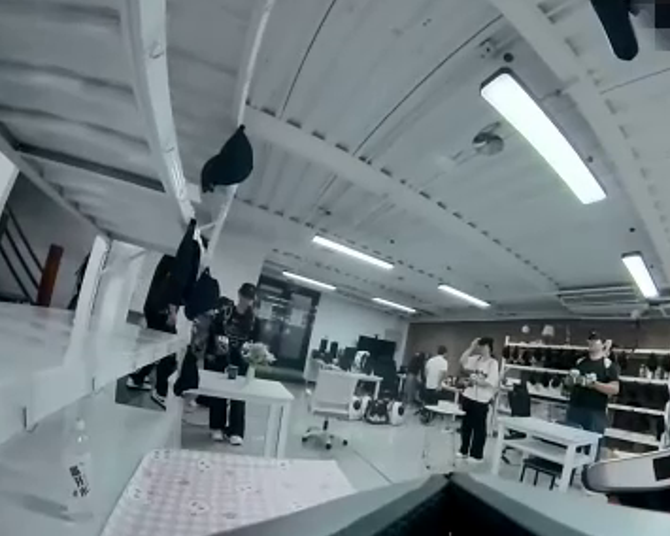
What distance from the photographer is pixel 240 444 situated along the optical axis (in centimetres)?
257.6

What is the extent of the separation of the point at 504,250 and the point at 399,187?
1628mm

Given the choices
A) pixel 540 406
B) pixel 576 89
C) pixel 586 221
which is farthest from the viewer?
pixel 540 406

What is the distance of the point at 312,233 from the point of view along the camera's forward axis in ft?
15.081

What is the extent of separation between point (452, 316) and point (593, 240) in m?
2.741

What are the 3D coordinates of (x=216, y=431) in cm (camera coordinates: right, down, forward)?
(-126.8, 151.1, 262.2)

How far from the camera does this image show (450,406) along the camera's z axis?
277.9 centimetres

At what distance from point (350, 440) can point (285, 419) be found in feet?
5.538

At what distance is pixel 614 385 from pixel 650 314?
2338 mm

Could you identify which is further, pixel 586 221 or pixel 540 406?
pixel 540 406

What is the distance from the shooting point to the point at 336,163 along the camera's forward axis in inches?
106.38

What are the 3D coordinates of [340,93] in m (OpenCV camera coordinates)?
(-0.026, -1.310, 2.125)

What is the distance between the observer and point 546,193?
2.104 meters

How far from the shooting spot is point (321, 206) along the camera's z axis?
3868mm

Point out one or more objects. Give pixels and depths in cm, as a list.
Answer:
- tablecloth [202,504]: 62.4 cm

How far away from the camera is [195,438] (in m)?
2.489

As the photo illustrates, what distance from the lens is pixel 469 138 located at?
201.6 cm

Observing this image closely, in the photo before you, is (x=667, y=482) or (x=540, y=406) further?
(x=540, y=406)
